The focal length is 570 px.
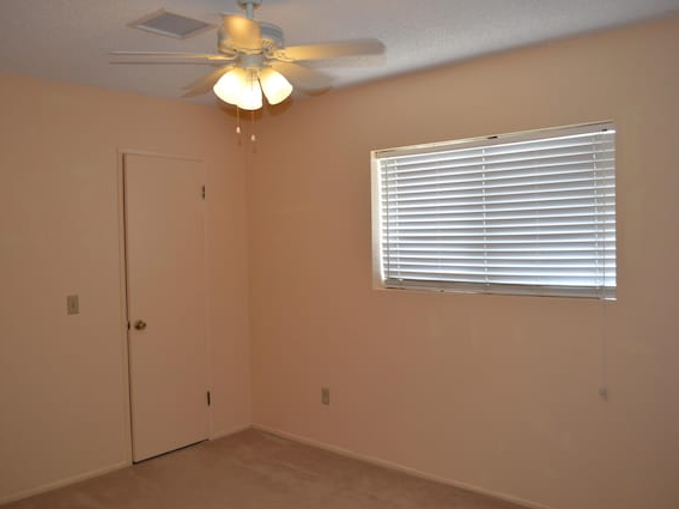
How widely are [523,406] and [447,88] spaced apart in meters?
1.89

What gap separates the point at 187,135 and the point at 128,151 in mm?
484

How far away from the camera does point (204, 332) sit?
4347mm

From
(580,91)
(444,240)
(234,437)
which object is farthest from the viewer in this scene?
(234,437)

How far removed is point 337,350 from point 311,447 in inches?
30.1

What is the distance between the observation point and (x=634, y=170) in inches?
110

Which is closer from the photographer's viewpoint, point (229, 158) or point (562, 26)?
point (562, 26)

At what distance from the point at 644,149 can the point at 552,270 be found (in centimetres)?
76

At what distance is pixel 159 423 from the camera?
4081mm

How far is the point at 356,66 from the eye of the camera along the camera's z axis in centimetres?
333

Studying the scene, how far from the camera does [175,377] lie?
4.17m

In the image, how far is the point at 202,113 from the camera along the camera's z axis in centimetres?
432

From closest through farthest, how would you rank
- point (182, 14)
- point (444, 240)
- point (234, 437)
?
1. point (182, 14)
2. point (444, 240)
3. point (234, 437)

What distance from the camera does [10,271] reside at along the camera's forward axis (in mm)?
3381

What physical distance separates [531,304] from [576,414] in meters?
0.61

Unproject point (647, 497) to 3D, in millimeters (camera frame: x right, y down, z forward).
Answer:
(1505, 1189, 2808)

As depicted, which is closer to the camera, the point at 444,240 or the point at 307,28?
the point at 307,28

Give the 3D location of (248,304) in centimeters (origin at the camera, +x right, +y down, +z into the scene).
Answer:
(-74, 41, 464)

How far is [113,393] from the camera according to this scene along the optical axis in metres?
3.84

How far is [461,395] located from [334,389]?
1001 mm

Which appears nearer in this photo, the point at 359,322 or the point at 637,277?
the point at 637,277

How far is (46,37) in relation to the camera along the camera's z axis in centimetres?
276

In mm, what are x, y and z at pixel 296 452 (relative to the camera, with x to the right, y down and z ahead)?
(-308, 1409, 4093)
